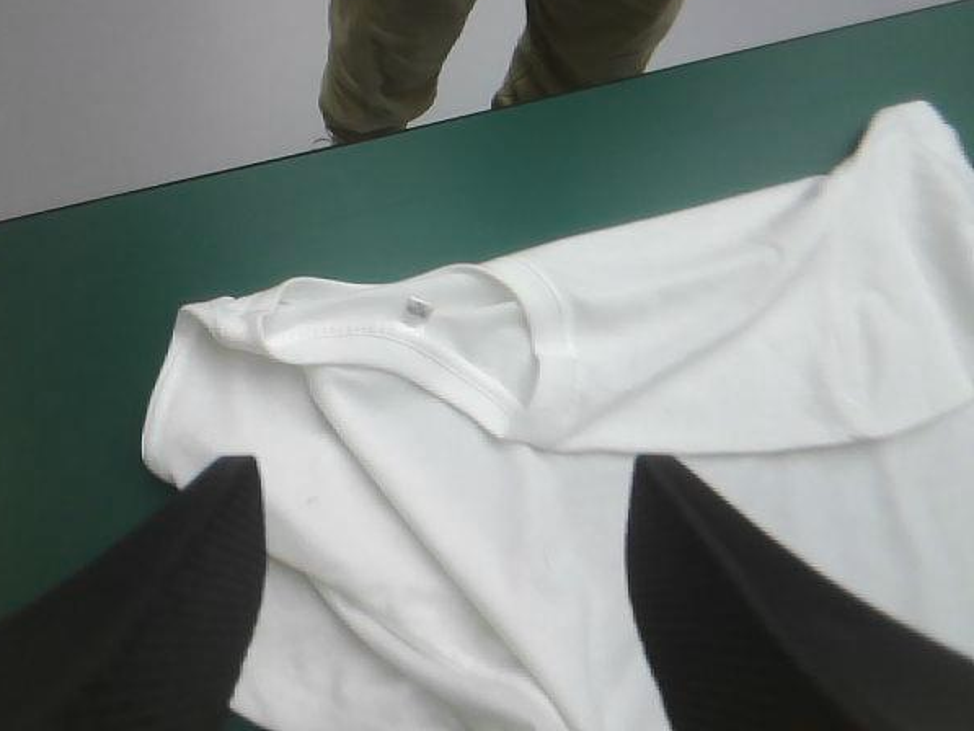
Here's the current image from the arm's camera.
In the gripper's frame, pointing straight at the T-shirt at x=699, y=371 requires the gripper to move down.
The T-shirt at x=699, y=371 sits 0.358 metres from the gripper's fingertips.
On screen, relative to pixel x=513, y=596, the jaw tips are higher.
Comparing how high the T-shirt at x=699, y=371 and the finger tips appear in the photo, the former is higher.
